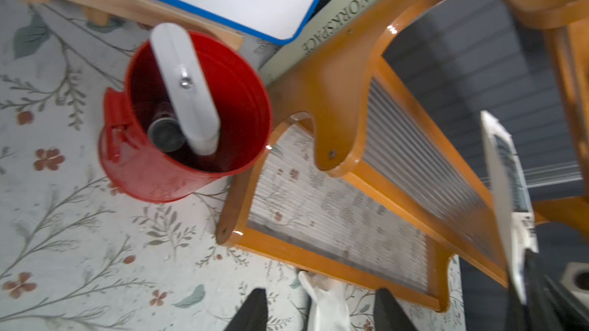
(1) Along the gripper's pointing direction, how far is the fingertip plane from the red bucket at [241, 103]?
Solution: roughly 15.7 cm
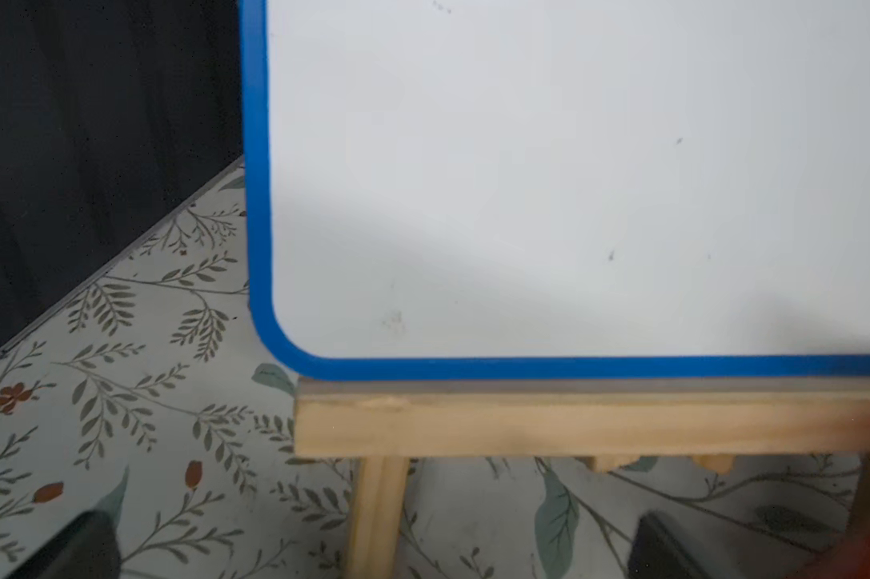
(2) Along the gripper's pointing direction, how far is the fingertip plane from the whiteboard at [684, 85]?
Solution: roughly 6.4 cm
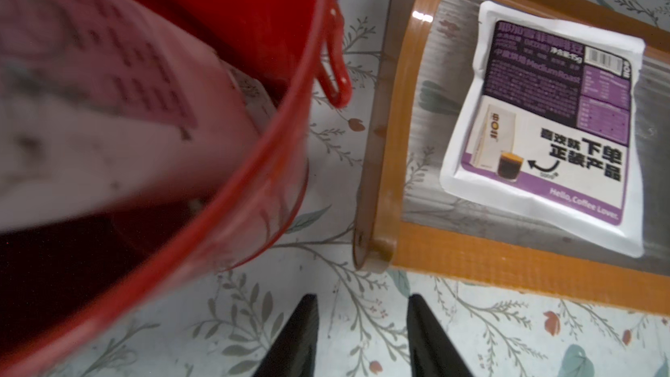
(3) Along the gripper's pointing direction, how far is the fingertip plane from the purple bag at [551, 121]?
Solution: roughly 7.2 cm
